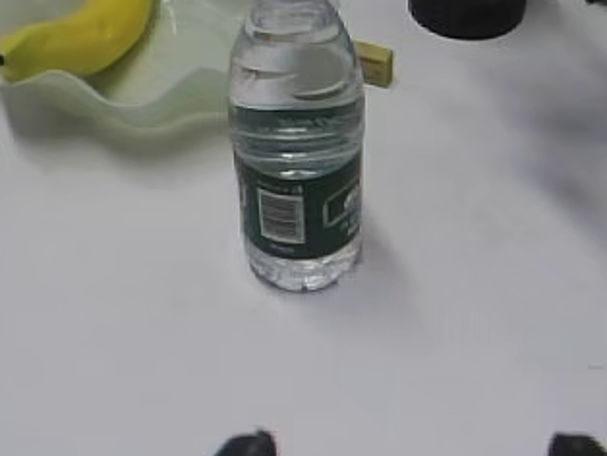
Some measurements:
* **camera range to the spot at pixel (169,184):** 0.519 meters
* **depth reading for the spot at pixel (530,198):** 0.503 meters
* **depth reading for the spot at pixel (433,337):** 0.440 meters
* **Distance (the spot at pixel (433,337), the spot at pixel (515,72)):** 0.216 meters
